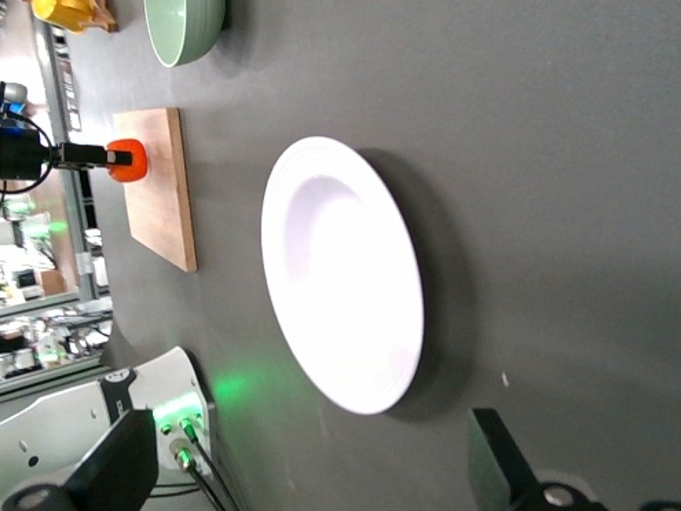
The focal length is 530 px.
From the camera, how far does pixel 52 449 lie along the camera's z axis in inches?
29.30

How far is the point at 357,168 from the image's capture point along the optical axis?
360mm

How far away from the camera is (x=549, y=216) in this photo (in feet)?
0.94

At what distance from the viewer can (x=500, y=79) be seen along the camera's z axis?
29.5cm

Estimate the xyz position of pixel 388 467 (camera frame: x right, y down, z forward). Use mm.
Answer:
(42, 183, 464)

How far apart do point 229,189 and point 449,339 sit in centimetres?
36.0

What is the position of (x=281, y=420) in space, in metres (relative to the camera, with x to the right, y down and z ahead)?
(-0.070, 0.194, 0.633)

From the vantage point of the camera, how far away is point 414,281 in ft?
1.16

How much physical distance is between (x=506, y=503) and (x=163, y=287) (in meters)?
0.92

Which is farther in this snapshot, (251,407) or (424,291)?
(251,407)

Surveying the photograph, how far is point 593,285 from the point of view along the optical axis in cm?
27.5

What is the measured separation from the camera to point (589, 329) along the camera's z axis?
28.2cm

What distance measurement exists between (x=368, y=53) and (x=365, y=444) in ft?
1.10

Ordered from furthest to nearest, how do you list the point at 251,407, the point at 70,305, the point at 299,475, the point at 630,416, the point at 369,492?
the point at 70,305, the point at 251,407, the point at 299,475, the point at 369,492, the point at 630,416

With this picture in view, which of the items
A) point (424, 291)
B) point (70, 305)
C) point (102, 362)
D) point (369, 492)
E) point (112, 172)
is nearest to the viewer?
point (424, 291)

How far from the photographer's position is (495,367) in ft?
1.12

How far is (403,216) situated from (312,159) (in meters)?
0.08

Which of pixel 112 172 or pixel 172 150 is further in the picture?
pixel 112 172

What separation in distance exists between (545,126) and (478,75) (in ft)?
0.18

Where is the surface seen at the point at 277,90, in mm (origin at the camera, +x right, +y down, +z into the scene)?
(-60, -156, 496)

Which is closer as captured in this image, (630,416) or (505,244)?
(630,416)

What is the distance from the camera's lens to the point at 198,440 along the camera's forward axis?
0.85m

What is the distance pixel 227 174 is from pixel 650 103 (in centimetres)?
47.7
